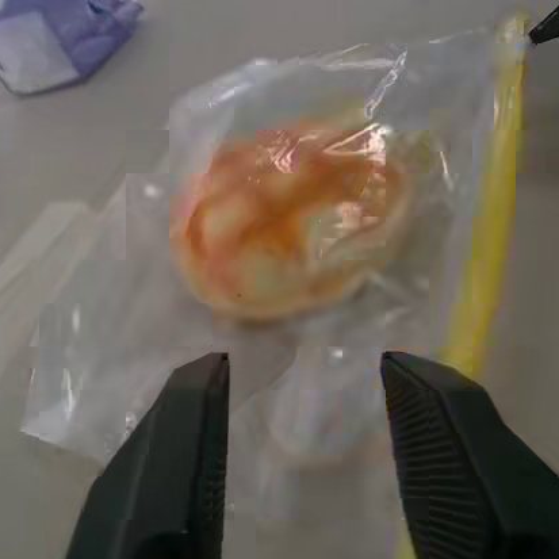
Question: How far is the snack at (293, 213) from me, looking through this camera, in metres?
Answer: Approx. 0.189 metres

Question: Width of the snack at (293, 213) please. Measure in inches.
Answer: Approx. 3.5 inches

